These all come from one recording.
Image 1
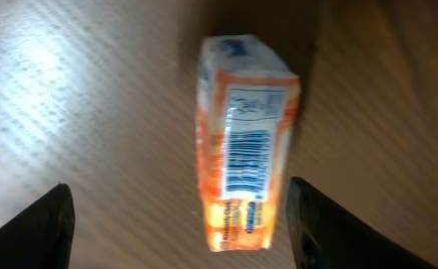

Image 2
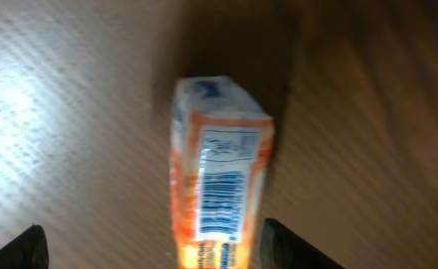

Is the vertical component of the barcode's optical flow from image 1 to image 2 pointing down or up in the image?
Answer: down
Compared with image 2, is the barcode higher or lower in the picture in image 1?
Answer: higher
